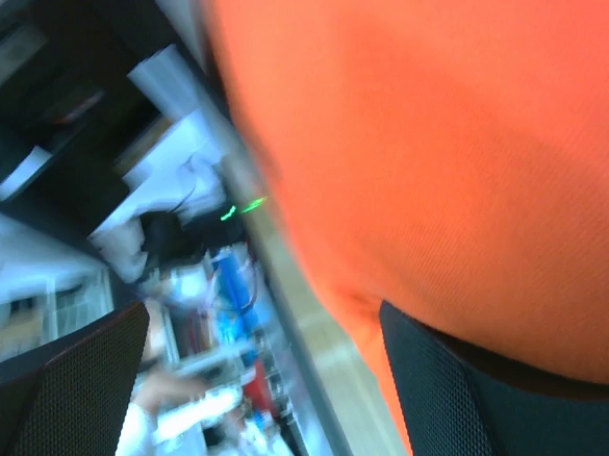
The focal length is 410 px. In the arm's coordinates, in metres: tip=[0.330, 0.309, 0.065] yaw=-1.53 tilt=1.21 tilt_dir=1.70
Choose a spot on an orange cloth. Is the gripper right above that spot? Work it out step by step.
Orange cloth: at (429, 132)
Where the gripper would land: (351, 275)
Error right in the picture ≈ 0.009 m
Error up in the picture ≈ 0.071 m
Picture right, in the arm's axes = (cos(yaw), sin(yaw)) = (cos(-1.53), sin(-1.53)) = (0.041, -0.999)
Picture up, in the arm's axes = (-sin(yaw), cos(yaw)) = (0.999, 0.041)
Move = error right × picture right + error up × picture up = 0.009 × (0.041, -0.999) + 0.071 × (0.999, 0.041) = (0.071, -0.006) m
New position = tip + move = (0.330, 0.309) + (0.071, -0.006) = (0.401, 0.303) m
Distance to move = √(0.071² + (-0.006)²) = 0.071 m
Lined up (within 0.02 m)? 0.071 ≥ 0.02, so no
